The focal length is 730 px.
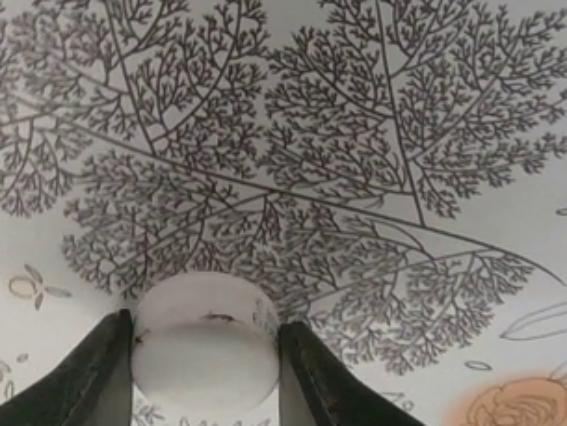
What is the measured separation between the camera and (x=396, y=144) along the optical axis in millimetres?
130

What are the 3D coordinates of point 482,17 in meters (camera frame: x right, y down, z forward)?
(0.031, -0.030, 0.118)

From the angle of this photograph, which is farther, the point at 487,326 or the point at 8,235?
the point at 487,326

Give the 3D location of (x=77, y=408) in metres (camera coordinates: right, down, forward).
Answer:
(-0.027, 0.025, 0.092)

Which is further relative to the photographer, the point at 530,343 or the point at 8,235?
the point at 530,343

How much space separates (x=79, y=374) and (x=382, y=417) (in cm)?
4.5

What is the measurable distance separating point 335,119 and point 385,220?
0.94 inches

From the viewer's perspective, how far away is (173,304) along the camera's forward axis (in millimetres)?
134

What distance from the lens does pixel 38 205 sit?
0.436 ft

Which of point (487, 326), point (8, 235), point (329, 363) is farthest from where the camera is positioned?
point (487, 326)

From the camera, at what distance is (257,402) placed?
0.144 metres

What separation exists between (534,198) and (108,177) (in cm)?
7.8

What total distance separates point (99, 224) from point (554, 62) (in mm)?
84

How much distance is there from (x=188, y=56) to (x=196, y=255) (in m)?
0.041

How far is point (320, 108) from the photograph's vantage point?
0.410 ft

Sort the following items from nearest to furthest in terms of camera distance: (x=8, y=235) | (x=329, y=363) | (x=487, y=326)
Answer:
(x=329, y=363) → (x=8, y=235) → (x=487, y=326)

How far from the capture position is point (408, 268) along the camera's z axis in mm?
146

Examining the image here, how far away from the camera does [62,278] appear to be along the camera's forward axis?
0.470 ft

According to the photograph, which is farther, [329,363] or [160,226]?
[160,226]

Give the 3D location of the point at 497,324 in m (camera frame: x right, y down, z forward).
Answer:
(0.044, 0.023, 0.157)

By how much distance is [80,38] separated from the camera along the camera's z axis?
0.377 feet

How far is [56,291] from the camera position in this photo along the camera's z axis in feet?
0.476
